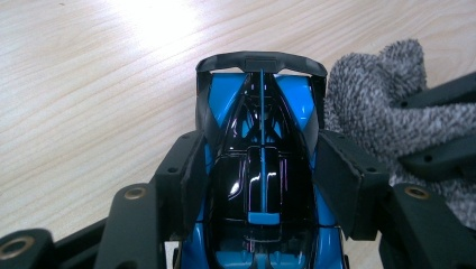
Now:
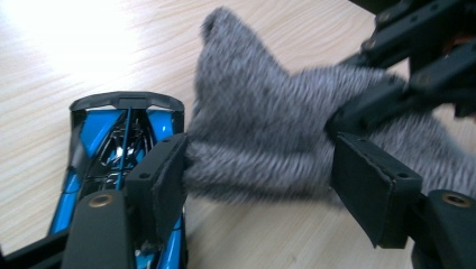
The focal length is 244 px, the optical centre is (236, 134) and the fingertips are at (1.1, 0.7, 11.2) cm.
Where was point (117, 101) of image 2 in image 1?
[244, 63]
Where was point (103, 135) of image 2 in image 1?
[232, 102]
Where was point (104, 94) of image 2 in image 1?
[230, 54]
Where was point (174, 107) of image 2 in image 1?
[313, 70]
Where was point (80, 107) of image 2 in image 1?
[206, 67]
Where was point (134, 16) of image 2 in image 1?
out of view
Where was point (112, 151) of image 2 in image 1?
[244, 122]
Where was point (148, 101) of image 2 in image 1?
[280, 63]
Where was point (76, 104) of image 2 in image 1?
[203, 64]
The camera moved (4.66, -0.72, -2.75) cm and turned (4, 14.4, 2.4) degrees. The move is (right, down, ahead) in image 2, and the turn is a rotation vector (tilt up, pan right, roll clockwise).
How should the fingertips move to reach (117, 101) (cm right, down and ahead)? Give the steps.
Match in image 1: (244, 63)
Lens distortion: small
Corrected for the turn = (244, 63) rotated by (-4, -14.4, -2.4) degrees = (180, 81)
Shift in x = 180 - 117 = 63 px
Pixels from centre = 180 - 236 = -56 px
Depth = (focal length * move right - pixels from centre * move ahead) / shift = (244 * 4.66 - (-56) * (-2.75)) / 63 = (1137.04 - 154) / 63 = 983.04 / 63 = 15.6 cm
Right of the camera = (x - centre x) * depth / focal length = (117 - 236) * 15.6 / 244 = -7.6 cm
Down from the camera = (y - centre y) * depth / focal length = (101 - 134) * 15.6 / 244 = -2.1 cm
Offset = (right, down, depth) - fingertips = (-7.6, -2.1, 15.6) - (1.1, 0.7, 11.2) = (-8.7, -2.8, 4.4) cm
Between the fingers? no
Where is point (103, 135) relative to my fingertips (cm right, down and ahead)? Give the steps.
Match in image 1: (232, 102)
Lens distortion: small
Corrected for the turn = (232, 102) rotated by (-4, -14.4, -2.4) degrees = (168, 120)
Shift in x = 168 - 103 = 65 px
Pixels from centre = 168 - 236 = -68 px
Depth = (focal length * move right - pixels from centre * move ahead) / shift = (244 * 4.66 - (-68) * (-2.75)) / 65 = (1137.04 - 187) / 65 = 950.04 / 65 = 14.6 cm
Right of the camera = (x - centre x) * depth / focal length = (103 - 236) * 14.6 / 244 = -8.0 cm
Down from the camera = (y - centre y) * depth / focal length = (135 - 134) * 14.6 / 244 = 0.1 cm
Offset = (right, down, depth) - fingertips = (-8.0, 0.1, 14.6) - (1.1, 0.7, 11.2) = (-9.1, -0.6, 3.4) cm
Between the fingers? no
